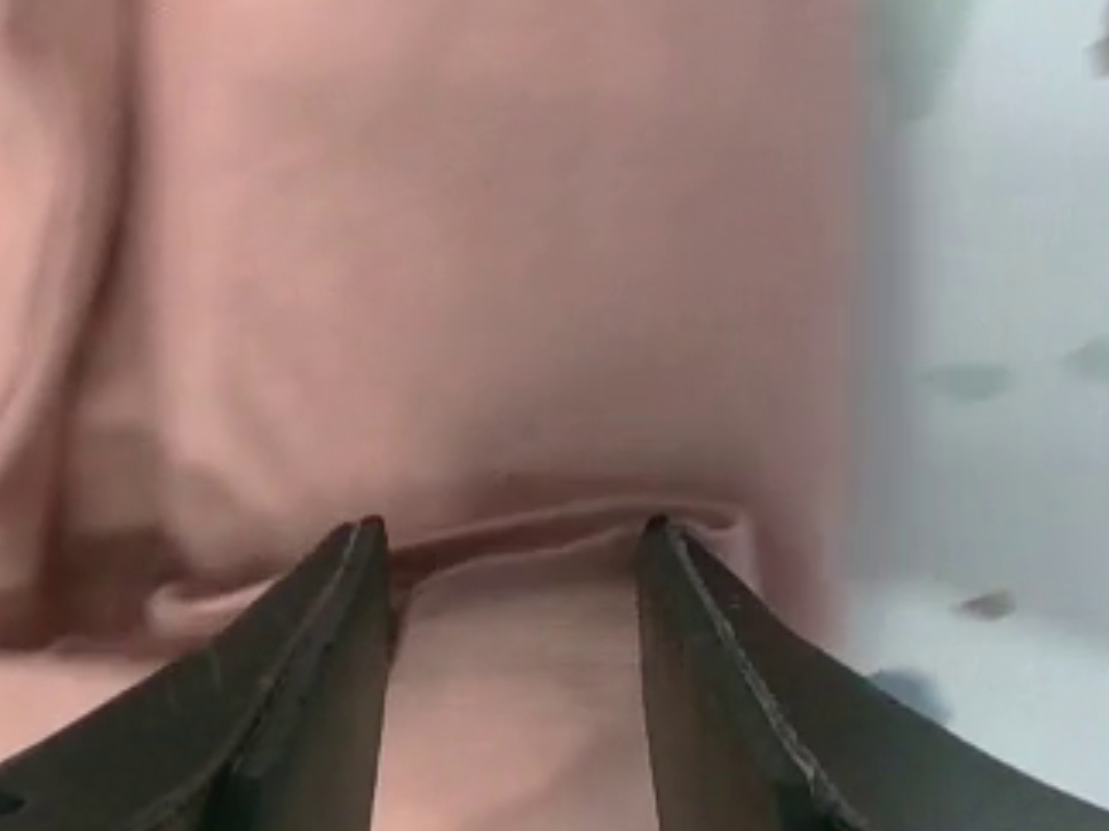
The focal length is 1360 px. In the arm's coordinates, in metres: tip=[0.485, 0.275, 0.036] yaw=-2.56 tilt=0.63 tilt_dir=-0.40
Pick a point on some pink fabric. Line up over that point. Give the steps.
Pink fabric: at (176, 49)
Spot straight below the gripper: (510, 542)
Gap right in the picture ≈ -0.036 m
Gap up in the picture ≈ 0.052 m
Picture right, in the arm's axes = (cos(yaw), sin(yaw)) = (cos(-2.56), sin(-2.56)) = (-0.836, -0.549)
Picture up, in the arm's axes = (-sin(yaw), cos(yaw)) = (0.549, -0.836)
Move = gap right · picture right + gap up · picture up = -0.036 · (-0.836, -0.549) + 0.052 · (0.549, -0.836) = (0.059, -0.024) m
Target = tip + move = (0.485, 0.275) + (0.059, -0.024) = (0.544, 0.251) m
Length of the move = √(0.059² + (-0.024)²) = 0.064 m
Lined up before moving (within 0.02 m)? 0.064 ≥ 0.02, so no
